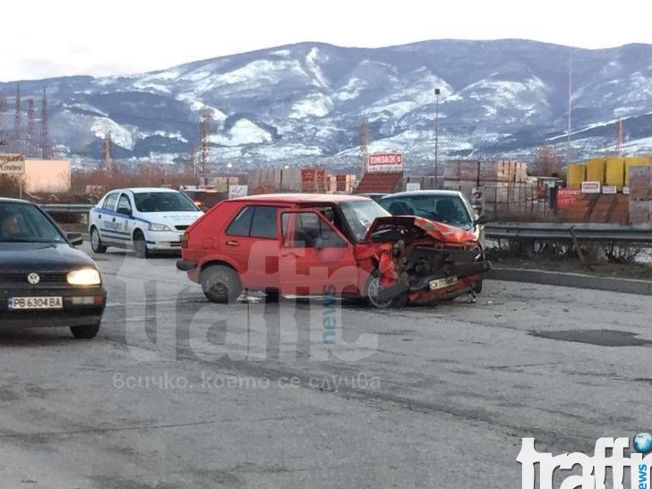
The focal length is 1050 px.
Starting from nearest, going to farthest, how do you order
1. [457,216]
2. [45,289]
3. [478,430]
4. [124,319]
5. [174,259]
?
[478,430], [45,289], [124,319], [457,216], [174,259]

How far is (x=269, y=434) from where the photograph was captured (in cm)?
697

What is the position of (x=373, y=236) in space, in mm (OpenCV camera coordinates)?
(635, -101, 13853)

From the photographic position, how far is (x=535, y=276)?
59.1ft

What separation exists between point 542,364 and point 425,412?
2.41 meters

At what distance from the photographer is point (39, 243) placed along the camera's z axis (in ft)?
37.5

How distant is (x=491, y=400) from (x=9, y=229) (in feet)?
20.1

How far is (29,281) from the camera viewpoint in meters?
10.3

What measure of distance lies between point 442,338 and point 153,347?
10.2 ft

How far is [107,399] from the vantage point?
8.08 m

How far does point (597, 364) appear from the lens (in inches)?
382

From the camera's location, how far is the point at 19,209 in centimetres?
1201

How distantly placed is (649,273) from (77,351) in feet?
35.1

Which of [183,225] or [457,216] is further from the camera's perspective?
[183,225]

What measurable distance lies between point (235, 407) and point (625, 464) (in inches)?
117

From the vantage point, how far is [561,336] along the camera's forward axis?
1157 cm

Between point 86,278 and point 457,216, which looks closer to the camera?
point 86,278

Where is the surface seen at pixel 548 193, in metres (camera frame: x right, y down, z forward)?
(10.83, -2.46, 50.90)

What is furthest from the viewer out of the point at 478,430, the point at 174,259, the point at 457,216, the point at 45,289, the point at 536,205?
the point at 536,205

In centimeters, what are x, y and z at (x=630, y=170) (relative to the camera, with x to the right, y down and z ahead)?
(849, -206, 2912)

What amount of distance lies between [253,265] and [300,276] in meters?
0.71

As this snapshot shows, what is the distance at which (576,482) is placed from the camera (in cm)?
585

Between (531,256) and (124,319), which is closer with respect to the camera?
(124,319)
